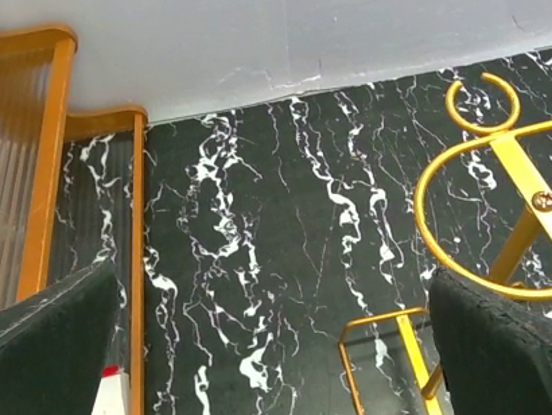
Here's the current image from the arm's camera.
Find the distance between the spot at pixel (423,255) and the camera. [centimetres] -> 57.2 cm
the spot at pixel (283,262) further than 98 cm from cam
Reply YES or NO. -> NO
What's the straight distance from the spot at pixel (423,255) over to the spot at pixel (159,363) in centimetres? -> 29.8 cm
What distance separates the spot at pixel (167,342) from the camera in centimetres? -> 53.7 cm
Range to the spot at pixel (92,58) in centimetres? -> 62.9 cm
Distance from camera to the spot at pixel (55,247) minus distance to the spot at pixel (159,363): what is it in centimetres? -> 8.0 cm
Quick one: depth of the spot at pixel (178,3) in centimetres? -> 59.7 cm
